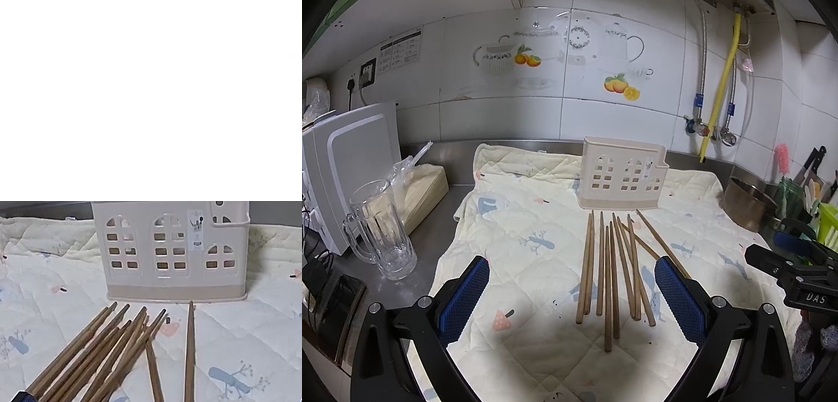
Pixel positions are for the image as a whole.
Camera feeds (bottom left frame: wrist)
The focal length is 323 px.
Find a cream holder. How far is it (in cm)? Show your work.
Pixel: (173, 258)
Endpoints: (100, 247), (245, 240)
Size in pixels = √((245 - 100)² + (247 - 240)²) = 145 px
Physical size ≈ 18.1 cm
Depth = focal length × physical size / size in pixels = 323 × 18.1 / 145 = 40.3 cm
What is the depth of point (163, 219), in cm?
36.5
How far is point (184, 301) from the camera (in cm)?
41.9
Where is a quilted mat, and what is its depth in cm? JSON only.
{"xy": [298, 367], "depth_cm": 29.9}
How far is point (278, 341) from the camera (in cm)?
33.7
